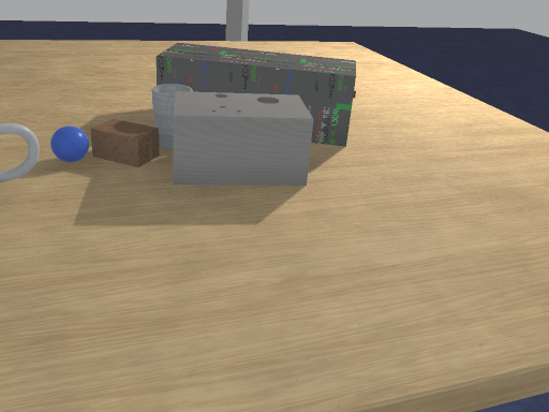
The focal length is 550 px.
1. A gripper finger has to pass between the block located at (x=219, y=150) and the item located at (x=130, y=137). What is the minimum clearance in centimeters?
1.8 centimeters
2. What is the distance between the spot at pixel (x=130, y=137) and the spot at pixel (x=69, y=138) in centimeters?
6.3 centimeters
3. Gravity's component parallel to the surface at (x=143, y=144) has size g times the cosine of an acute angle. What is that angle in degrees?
0°
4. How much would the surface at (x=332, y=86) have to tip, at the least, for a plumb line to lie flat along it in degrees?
0°
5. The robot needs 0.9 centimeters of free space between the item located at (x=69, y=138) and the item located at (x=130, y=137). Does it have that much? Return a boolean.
False
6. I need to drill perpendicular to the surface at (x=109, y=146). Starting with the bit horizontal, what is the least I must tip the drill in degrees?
0°
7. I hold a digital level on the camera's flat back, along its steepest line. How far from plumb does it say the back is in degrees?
27°
